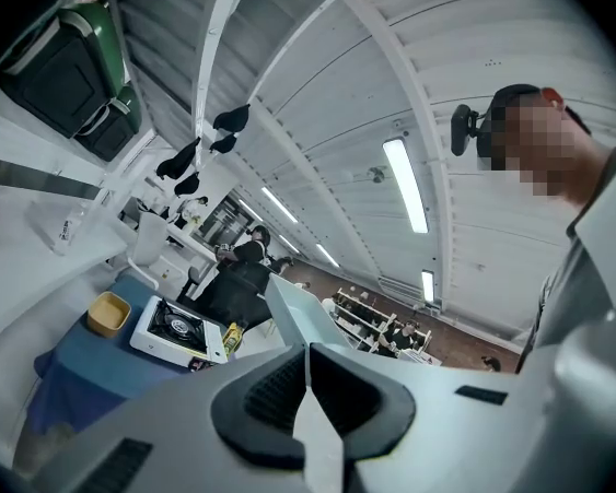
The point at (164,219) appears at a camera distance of 1.19 m.
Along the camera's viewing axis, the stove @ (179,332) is 0.44 m out.
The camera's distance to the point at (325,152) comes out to 2.27 m.
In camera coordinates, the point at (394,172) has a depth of 1.45 m.
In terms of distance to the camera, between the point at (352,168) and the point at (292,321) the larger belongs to the point at (352,168).
